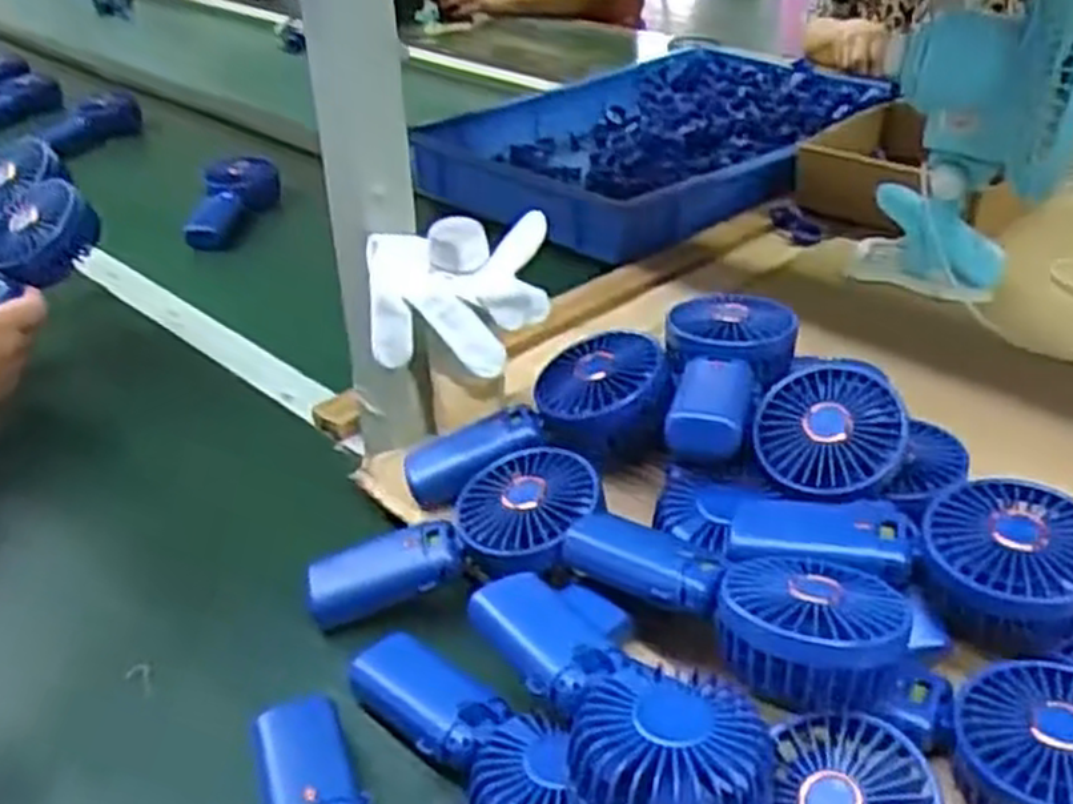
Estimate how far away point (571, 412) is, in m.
0.65
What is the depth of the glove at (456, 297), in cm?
65.6
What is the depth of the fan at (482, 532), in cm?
62.2
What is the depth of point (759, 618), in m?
0.51
